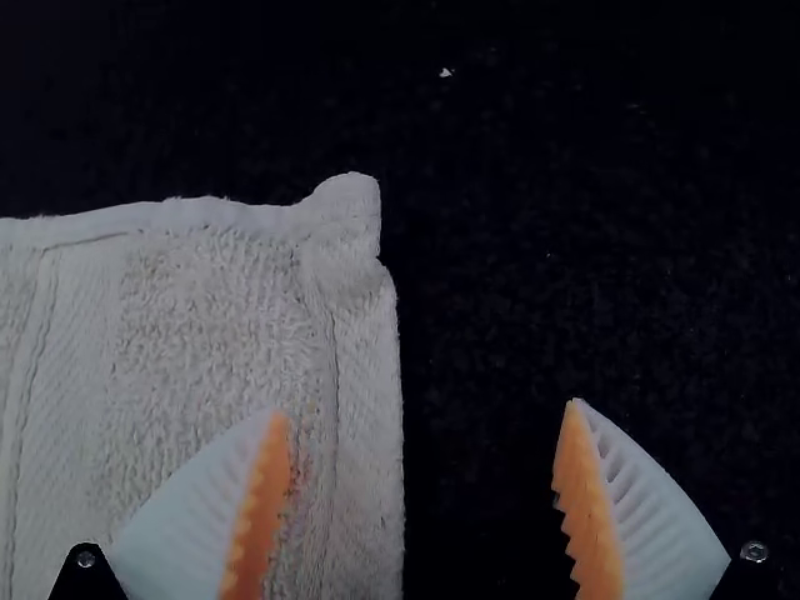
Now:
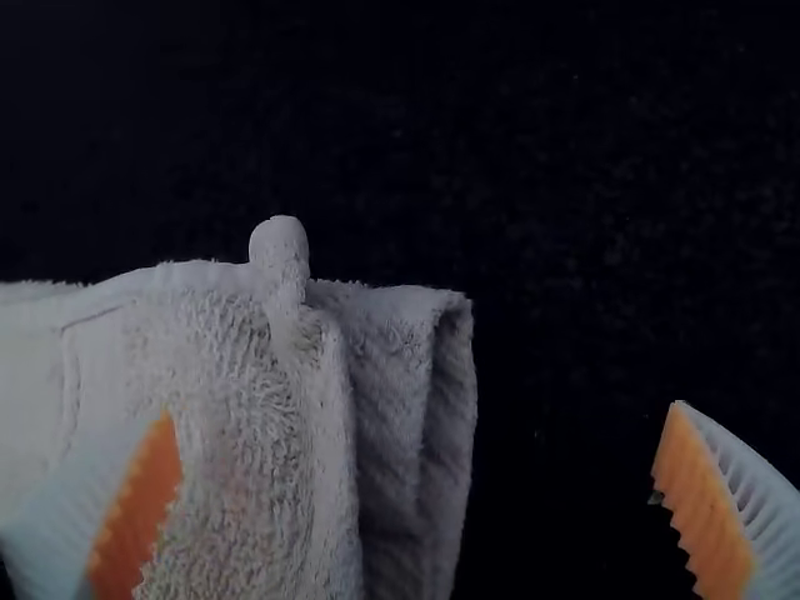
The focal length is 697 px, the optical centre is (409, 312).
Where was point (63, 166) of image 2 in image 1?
out of view
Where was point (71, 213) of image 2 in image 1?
out of view
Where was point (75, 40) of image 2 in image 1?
out of view
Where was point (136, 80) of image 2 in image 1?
out of view
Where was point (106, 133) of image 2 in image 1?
out of view
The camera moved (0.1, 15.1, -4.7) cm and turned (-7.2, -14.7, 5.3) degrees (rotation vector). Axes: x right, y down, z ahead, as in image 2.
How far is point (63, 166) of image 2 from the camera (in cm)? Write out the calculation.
Match in image 1: out of view, so can't triangulate
Depth by eye ≈ 20.3 cm
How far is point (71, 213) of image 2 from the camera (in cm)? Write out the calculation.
Match in image 1: out of view, so can't triangulate
Depth by eye ≈ 19.4 cm
